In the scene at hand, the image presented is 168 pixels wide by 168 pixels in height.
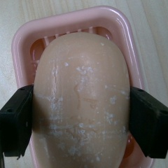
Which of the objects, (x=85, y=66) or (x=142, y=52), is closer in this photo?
(x=85, y=66)

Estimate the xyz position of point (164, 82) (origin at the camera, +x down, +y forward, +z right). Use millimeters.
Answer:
(-1, 143, 69)

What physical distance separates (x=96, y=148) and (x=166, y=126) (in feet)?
0.100

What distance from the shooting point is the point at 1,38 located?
0.435 ft

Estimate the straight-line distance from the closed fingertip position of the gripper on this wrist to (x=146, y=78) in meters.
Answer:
0.067

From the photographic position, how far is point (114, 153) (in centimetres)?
7.4

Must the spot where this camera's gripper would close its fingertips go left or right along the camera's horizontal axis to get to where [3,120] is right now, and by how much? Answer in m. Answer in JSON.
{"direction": "left", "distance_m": 0.028}

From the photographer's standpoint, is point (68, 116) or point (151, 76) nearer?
point (68, 116)

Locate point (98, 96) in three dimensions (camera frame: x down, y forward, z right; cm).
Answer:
(0.6, 7.1, 0.6)

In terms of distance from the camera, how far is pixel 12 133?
6.1 cm

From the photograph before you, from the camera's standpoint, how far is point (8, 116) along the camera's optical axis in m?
0.060

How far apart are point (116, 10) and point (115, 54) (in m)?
0.044

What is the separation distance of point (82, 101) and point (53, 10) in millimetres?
104

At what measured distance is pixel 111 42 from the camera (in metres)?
0.085

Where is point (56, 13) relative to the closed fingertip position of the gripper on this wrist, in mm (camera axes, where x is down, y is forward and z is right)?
(-71, 24, -19)

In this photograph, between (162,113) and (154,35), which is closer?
(162,113)

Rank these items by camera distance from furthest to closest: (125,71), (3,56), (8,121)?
(3,56) → (125,71) → (8,121)

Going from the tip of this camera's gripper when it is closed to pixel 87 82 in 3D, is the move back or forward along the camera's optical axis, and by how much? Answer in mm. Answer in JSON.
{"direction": "back", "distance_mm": 41}

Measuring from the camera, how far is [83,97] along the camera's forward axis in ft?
0.230

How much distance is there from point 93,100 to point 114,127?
17 millimetres

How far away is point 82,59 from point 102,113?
27mm

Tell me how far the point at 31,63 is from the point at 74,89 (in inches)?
2.04

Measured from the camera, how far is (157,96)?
0.142 m

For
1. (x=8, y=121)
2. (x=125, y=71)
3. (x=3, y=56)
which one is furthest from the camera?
(x=3, y=56)

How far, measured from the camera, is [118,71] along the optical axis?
0.261 feet

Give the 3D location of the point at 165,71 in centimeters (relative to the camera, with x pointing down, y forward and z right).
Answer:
(-1.1, 14.3, 7.1)

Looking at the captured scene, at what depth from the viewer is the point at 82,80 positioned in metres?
0.072
